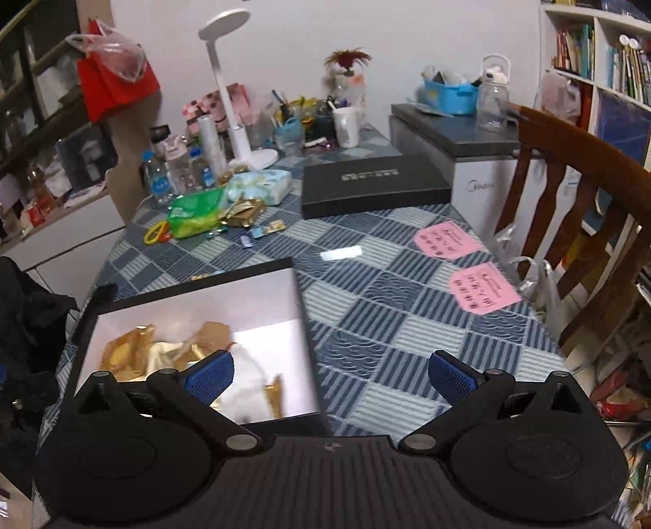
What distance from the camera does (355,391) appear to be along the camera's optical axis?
347mm

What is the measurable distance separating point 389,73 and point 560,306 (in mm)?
1062

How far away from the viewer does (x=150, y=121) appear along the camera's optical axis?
977mm

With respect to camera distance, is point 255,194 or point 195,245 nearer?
point 195,245

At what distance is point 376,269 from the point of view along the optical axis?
0.49 m

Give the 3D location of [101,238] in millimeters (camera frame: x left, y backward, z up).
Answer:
(857, -883, 153)

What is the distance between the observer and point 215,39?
2.114ft

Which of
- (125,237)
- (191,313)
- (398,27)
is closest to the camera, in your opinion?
(191,313)

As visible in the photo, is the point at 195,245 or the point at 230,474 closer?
the point at 230,474

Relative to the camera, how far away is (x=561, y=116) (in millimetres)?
993

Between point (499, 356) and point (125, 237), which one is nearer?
point (499, 356)

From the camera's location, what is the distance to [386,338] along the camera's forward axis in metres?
0.40

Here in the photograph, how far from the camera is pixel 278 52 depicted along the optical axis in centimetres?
90.5

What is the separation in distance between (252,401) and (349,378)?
4.93 inches

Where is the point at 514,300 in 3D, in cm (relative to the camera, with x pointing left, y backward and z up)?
(-27.7, -40.4, -3.2)

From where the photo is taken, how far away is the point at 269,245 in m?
0.58

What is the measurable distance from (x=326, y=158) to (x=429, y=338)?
66.8 cm

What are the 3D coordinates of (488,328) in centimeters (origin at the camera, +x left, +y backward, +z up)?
(-21.5, -37.8, -6.8)

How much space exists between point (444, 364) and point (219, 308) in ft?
1.09

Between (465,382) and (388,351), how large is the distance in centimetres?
29.6

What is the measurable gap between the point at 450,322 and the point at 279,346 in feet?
0.78

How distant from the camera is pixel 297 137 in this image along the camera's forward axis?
36.05 inches

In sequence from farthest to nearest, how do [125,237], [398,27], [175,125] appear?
[175,125]
[398,27]
[125,237]
